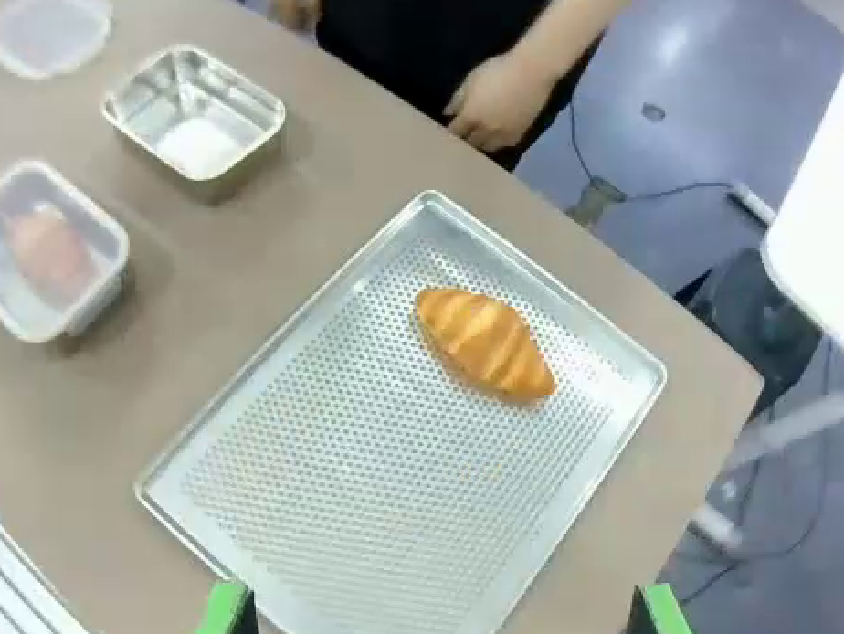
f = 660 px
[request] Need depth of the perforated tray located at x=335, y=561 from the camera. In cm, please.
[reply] About 53 centimetres from the camera.
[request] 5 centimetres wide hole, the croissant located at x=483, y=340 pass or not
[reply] nope
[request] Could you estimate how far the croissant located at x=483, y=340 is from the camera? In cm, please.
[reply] 56 centimetres.
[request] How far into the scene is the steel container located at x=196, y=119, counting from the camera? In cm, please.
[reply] 64 centimetres, roughly.
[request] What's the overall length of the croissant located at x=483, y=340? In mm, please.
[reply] Maybe 137 millimetres.
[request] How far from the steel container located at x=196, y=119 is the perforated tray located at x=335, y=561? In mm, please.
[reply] roughly 488 millimetres
